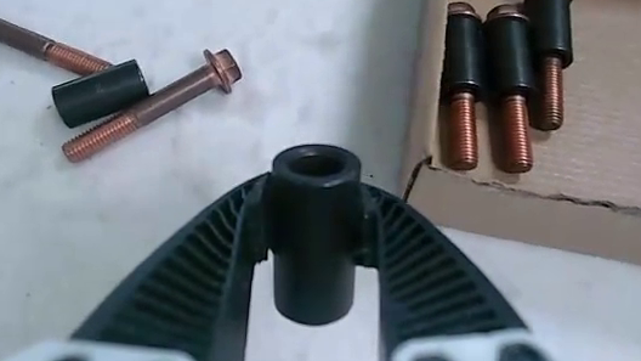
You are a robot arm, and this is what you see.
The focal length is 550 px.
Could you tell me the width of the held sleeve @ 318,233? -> 1 inch
